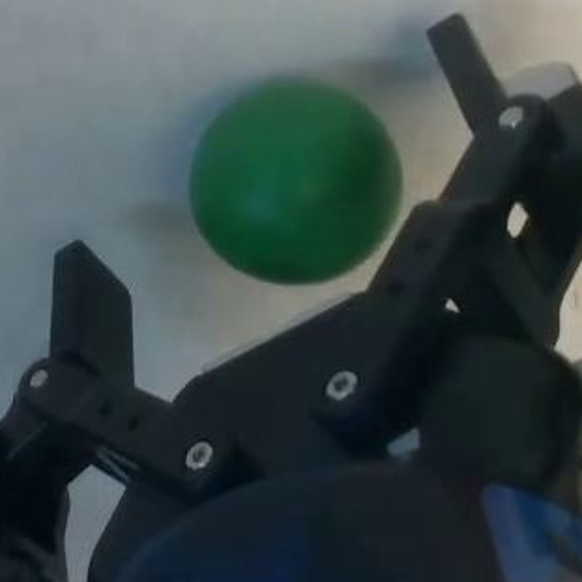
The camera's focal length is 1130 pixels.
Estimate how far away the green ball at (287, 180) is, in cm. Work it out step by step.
Physical size ≈ 4.2 cm
Opposite edges: (196, 153), (395, 213)
Size in the image = √((395 - 196)² + (213 - 153)²) = 208 px
Distance from the camera = focal length × physical size / size in the image = 1130 × 4.2 / 208 = 22.8 cm
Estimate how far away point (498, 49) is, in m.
0.242
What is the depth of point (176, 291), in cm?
29.3
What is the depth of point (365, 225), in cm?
22.7
